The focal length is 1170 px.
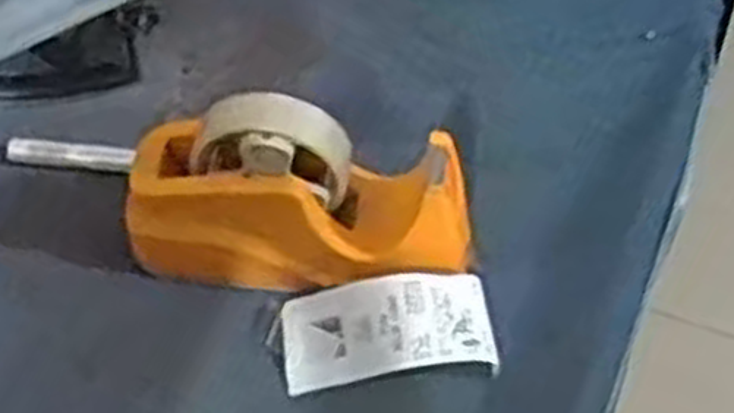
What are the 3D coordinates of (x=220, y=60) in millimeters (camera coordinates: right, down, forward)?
(-101, -101, 817)

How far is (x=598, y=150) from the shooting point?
77.0cm

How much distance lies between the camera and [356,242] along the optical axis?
68.4 centimetres

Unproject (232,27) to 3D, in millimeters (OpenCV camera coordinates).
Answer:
(-94, -125, 823)

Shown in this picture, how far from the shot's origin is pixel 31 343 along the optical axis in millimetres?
683

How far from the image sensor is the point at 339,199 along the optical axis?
673mm

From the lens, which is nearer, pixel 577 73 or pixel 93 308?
pixel 93 308

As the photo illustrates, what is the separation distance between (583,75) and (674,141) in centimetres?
7.6

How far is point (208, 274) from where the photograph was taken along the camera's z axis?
70.3cm

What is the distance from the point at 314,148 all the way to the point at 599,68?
251 mm

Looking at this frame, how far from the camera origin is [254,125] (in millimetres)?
642

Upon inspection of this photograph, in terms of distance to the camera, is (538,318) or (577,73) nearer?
(538,318)

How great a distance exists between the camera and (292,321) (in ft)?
2.243

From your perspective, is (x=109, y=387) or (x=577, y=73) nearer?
(x=109, y=387)

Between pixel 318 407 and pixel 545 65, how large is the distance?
0.294m

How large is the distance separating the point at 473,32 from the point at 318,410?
0.300 meters

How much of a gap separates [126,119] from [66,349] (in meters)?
0.180

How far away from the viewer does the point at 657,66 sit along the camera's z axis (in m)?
0.808

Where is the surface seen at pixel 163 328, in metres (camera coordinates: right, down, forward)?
(-0.121, 0.073, 0.704)

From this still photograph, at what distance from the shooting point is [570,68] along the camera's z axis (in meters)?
0.798

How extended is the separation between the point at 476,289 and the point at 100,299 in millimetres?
225
